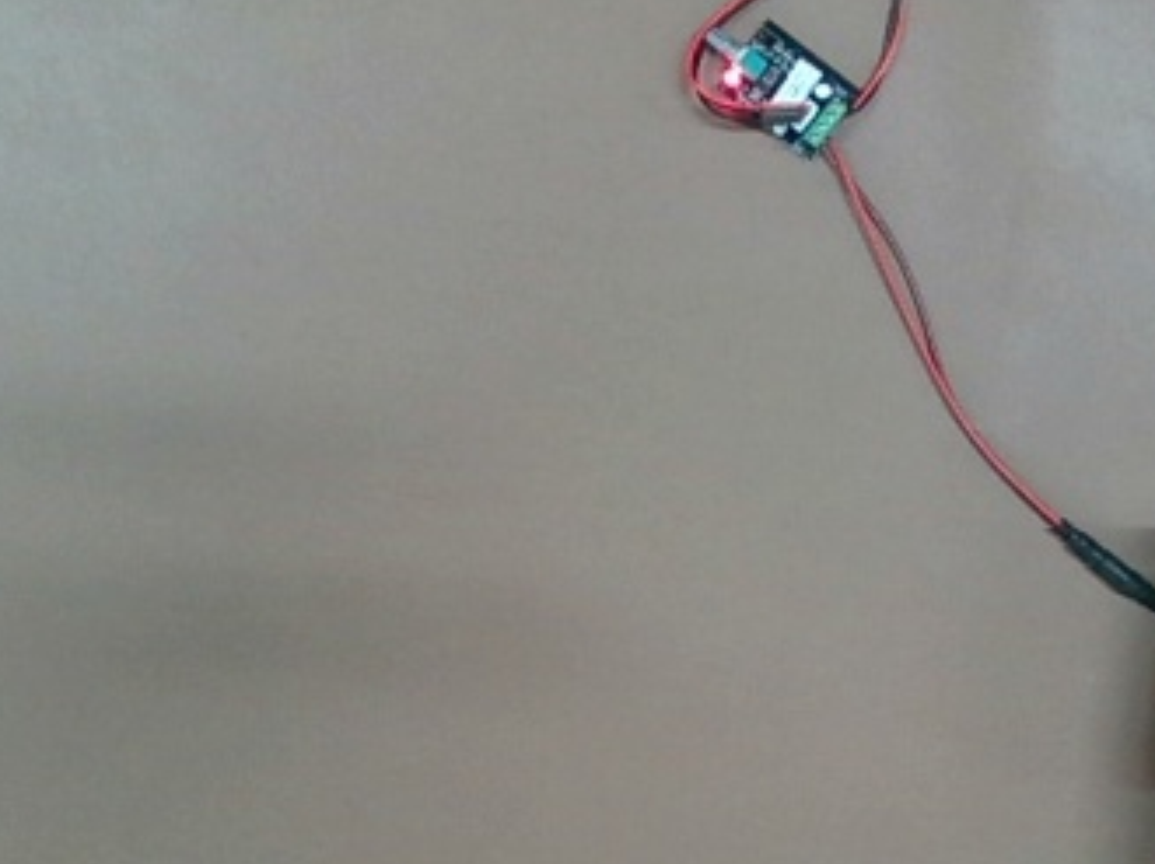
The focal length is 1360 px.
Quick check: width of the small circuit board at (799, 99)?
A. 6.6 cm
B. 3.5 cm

B. 3.5 cm

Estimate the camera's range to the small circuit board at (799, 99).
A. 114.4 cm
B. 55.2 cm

B. 55.2 cm

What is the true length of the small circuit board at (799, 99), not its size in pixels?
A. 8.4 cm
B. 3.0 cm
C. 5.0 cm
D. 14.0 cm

C. 5.0 cm

